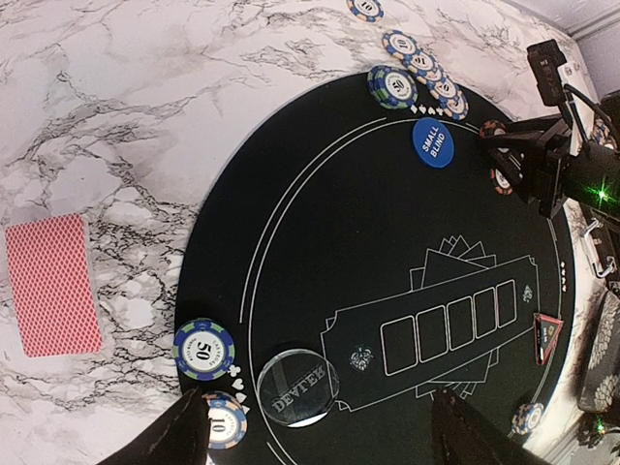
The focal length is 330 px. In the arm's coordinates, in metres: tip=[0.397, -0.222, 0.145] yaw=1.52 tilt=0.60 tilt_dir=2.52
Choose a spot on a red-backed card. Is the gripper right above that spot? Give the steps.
Red-backed card: at (46, 251)
Where the gripper would land: (253, 328)
Offset right in the image ≈ -0.143 m
Offset up in the image ≈ 0.053 m
Image right, in the arm's axes = (cos(yaw), sin(yaw)) = (cos(1.52), sin(1.52)) = (0.051, 0.999)
Image up, in the arm's axes = (-sin(yaw), cos(yaw)) = (-0.999, 0.051)
Move = offset right × image right + offset up × image up = -0.143 × (0.051, 0.999) + 0.053 × (-0.999, 0.051) = (-0.060, -0.140) m
Goal = tip + move = (0.397, -0.222) + (-0.060, -0.140) = (0.337, -0.362) m
Distance to move = √((-0.060)² + (-0.140)²) = 0.152 m
Lined up (within 0.02 m)? 0.152 ≥ 0.02, so no
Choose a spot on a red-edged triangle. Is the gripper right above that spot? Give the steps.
Red-edged triangle: at (547, 326)
Where the gripper would land: (253, 328)
Offset right in the image ≈ 0.345 m
Offset up in the image ≈ -0.045 m
Image right, in the arm's axes = (cos(yaw), sin(yaw)) = (cos(1.52), sin(1.52)) = (0.051, 0.999)
Image up, in the arm's axes = (-sin(yaw), cos(yaw)) = (-0.999, 0.051)
Move = offset right × image right + offset up × image up = 0.345 × (0.051, 0.999) + (-0.045) × (-0.999, 0.051) = (0.063, 0.342) m
Goal = tip + move = (0.397, -0.222) + (0.063, 0.342) = (0.460, 0.120) m
Distance to move = √(0.063² + 0.342²) = 0.348 m
Lined up (within 0.02 m)? 0.348 ≥ 0.02, so no
